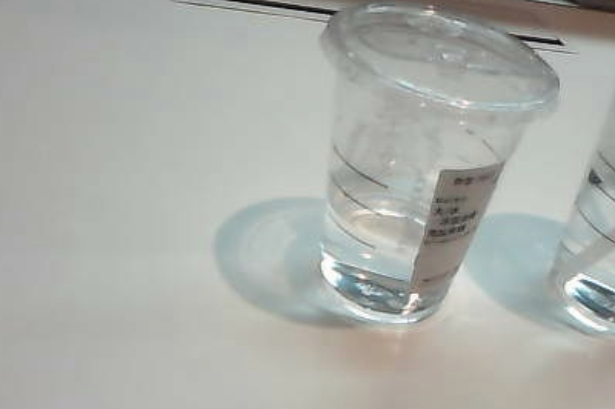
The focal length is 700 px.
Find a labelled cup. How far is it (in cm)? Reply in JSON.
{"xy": [437, 96], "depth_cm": 24.9}
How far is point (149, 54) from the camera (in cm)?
49.1
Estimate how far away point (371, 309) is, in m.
0.319
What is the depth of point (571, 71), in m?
0.677
